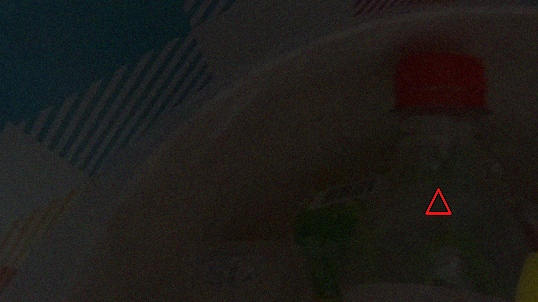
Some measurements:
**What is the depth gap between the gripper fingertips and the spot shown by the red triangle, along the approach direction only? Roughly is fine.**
Approximately 7 cm.

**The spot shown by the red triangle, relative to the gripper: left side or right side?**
Right.

